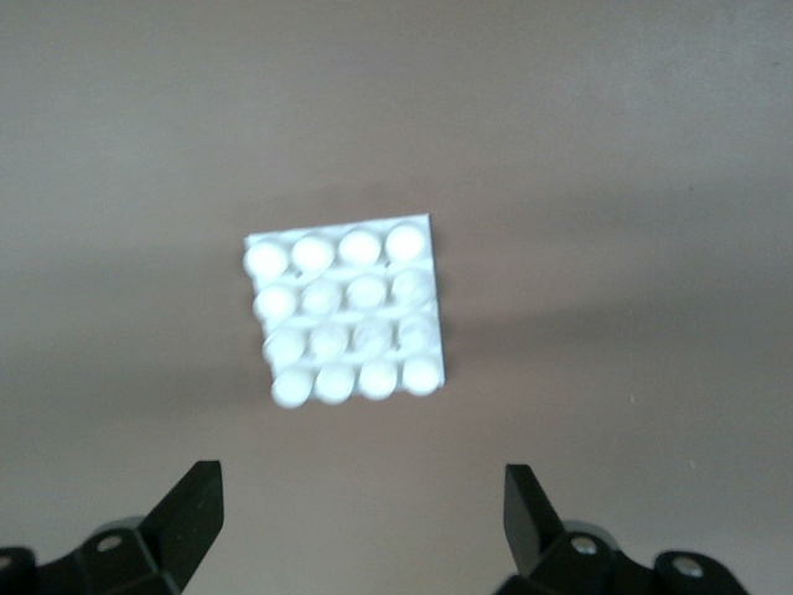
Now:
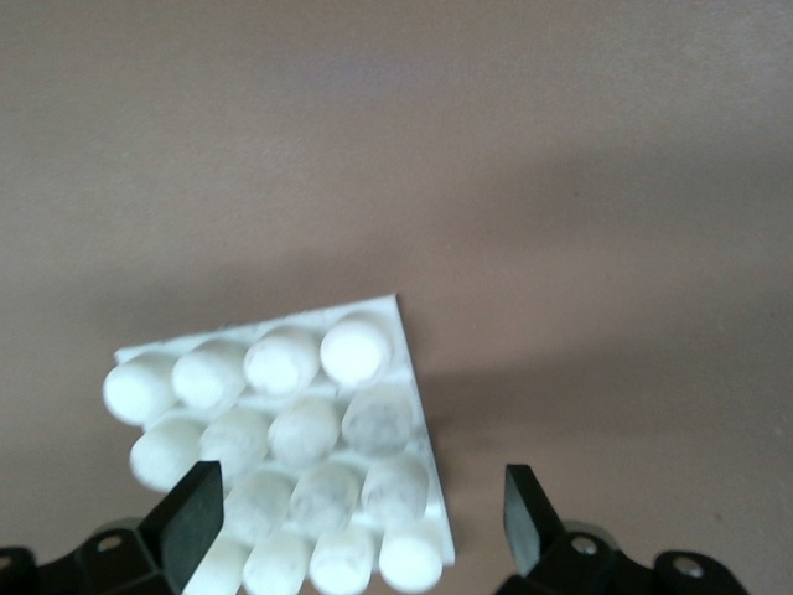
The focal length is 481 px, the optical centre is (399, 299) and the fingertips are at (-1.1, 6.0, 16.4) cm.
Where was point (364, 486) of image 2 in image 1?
[399, 327]
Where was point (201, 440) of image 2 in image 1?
[304, 293]
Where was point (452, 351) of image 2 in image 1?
[458, 251]
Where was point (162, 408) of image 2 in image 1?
[282, 272]
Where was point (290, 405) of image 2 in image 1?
[359, 276]
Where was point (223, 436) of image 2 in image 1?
[318, 292]
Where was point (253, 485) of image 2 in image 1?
[329, 326]
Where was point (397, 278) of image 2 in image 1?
[431, 204]
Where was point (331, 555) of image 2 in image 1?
[374, 368]
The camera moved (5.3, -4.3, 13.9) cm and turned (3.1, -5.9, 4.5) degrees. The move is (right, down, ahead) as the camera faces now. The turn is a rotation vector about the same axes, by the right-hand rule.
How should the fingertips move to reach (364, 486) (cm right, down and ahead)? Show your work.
Match in image 1: (399, 327)
Lens distortion: small
With the camera's turn undone = (399, 327) rotated by (-3.1, 5.9, -4.5) degrees = (452, 351)
Disparity in y = 351 - 486 = -135 px
Pixels from centre = 351 - 299 = 52 px
Depth = (focal length · move down - pixels from centre · move ahead) / disparity = (481 · (-4.3) - 52 · 13.9) / (-135) = (-2068.3 - 722.8) / (-135) = -2791.1 / (-135) = 20.7 cm
Right of the camera = (x - centre x) · depth / focal length = (364 - 399) · 20.7 / 481 = -1.5 cm
Down from the camera = (y - centre y) · depth / focal length = (486 - 299) · 20.7 / 481 = 8.0 cm
Offset = (right, down, depth) - fingertips = (-1.5, 8.0, 20.7) - (-1.1, 6.0, 16.4) = (-0.4, 2.0, 4.3) cm
Between the fingers? no
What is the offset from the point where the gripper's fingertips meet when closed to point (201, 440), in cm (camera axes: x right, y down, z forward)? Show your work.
Match in image 1: (304, 293)
Lens distortion: small
With the camera's turn undone = (304, 293) rotated by (-3.1, 5.9, -4.5) degrees = (355, 324)
Disparity in x = 355 - 201 = 154 px
Pixels from centre = 355 - 399 = -44 px
Depth = (focal length · move right - pixels from centre · move ahead) / disparity = (481 · 5.3 - (-44) · 13.9) / 154 = (2549.3 - (-611.6)) / 154 = 3160.9 / 154 = 20.5 cm
Right of the camera = (x - centre x) · depth / focal length = (201 - 399) · 20.5 / 481 = -8.4 cm
Down from the camera = (y - centre y) · depth / focal length = (440 - 299) · 20.5 / 481 = 6.0 cm
Offset = (right, down, depth) - fingertips = (-8.4, 6.0, 20.5) - (-1.1, 6.0, 16.4) = (-7.3, 0.0, 4.1) cm
Between the fingers? no
